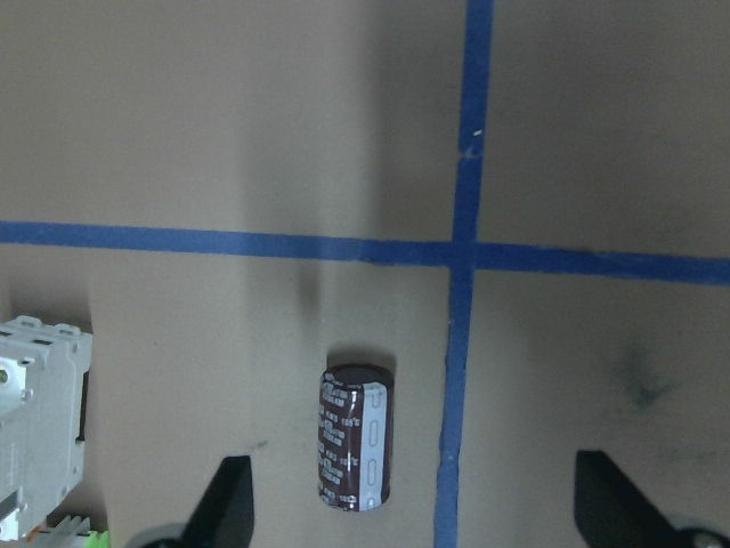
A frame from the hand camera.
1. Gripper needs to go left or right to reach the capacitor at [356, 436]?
Left
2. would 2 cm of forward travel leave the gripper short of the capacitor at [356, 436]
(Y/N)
Y
